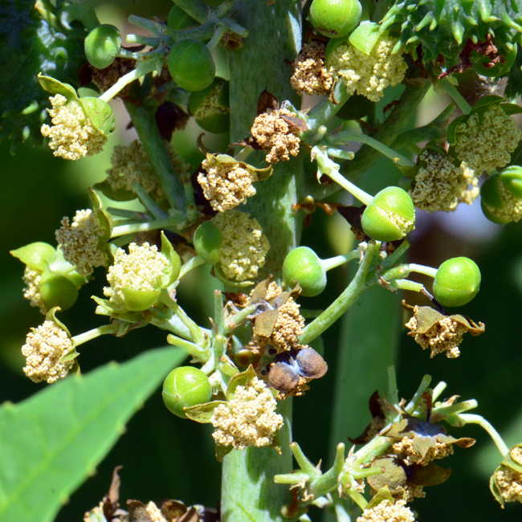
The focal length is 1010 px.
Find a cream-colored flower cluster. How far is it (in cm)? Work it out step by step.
Location: (140, 169)
Endpoints: (109, 169), (188, 170)
Apparent span = √((188 − 109)² + (170 − 169)²) = 79 px
Real span ≈ 1.3 cm
Depth = focal length × real span ÷ apparent span = 1010 × 1.3 ÷ 79 = 16.6 cm
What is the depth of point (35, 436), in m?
0.104
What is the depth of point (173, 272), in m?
0.146
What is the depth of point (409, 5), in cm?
13.9
